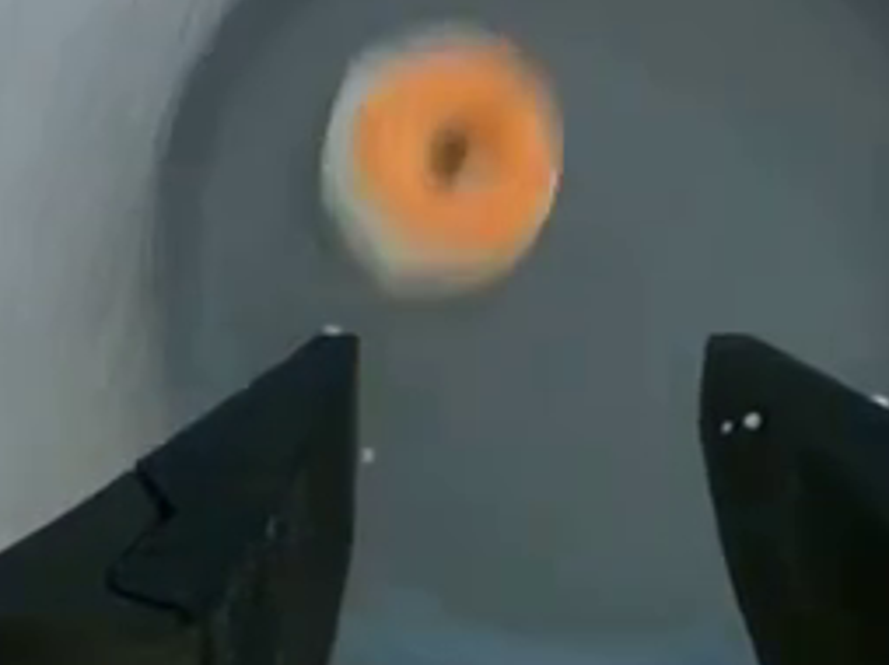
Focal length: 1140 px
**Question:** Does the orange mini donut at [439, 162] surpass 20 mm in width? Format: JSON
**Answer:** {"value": true}

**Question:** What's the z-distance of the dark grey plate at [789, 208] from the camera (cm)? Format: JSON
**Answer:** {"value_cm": 27.5}

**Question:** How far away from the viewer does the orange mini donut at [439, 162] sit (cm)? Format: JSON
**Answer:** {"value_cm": 24.1}

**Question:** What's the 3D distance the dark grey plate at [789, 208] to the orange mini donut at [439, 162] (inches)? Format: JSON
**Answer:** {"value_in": 3.7}

